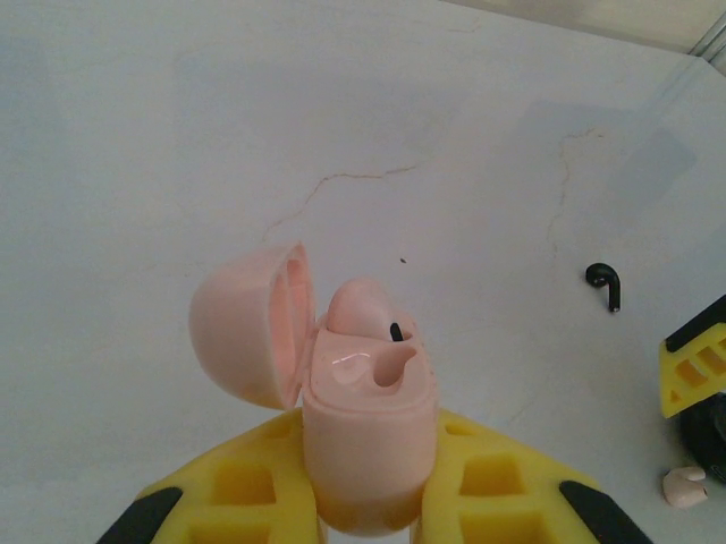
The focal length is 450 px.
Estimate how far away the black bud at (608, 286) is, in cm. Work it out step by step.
True size ~ 2.8 cm
Endpoints: (591, 264), (620, 301)
Apparent size = sqrt((620 - 591)**2 + (301 - 264)**2) = 47 px
Depth = focal length * true size / apparent size = 450 * 2.8 / 47 = 26.8 cm
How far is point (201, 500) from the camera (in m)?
0.060
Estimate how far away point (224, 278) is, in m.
0.067
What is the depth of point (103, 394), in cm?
16.2
